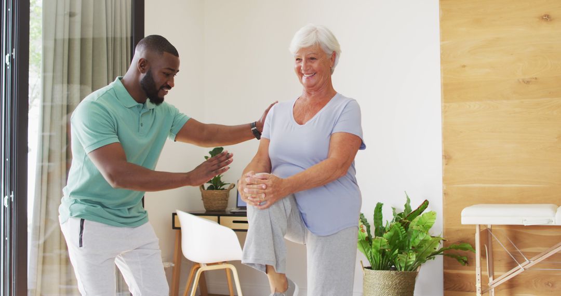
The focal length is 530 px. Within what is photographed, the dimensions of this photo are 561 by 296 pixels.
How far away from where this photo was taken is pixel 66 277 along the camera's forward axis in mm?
2996

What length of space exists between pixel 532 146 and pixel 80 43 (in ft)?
9.85

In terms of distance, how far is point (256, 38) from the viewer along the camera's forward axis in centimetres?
442

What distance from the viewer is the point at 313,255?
178 cm

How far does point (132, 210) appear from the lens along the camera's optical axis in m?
2.01

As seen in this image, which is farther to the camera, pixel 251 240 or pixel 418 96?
pixel 418 96

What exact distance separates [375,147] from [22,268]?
2.50 m

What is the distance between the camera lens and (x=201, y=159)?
4.57 metres

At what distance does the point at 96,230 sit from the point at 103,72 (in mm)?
1706

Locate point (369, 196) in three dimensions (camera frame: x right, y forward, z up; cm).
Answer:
(67, 401, -37)

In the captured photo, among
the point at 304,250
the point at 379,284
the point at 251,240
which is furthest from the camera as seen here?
the point at 304,250

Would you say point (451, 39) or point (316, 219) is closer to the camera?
point (316, 219)

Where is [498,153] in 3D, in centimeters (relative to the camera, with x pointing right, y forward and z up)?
(153, 372, -4)

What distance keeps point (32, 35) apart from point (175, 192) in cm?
177

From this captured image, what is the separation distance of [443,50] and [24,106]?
280cm

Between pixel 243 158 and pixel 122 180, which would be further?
pixel 243 158

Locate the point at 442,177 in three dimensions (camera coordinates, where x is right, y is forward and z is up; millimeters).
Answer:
(1174, 3848, -212)

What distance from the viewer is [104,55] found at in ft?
10.9

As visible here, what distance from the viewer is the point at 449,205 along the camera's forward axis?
3.81 meters

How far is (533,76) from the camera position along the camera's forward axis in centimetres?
367

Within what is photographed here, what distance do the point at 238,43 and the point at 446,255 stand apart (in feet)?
7.71

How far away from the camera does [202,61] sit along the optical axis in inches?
179

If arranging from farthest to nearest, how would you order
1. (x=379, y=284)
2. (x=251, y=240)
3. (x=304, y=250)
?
(x=304, y=250) → (x=379, y=284) → (x=251, y=240)
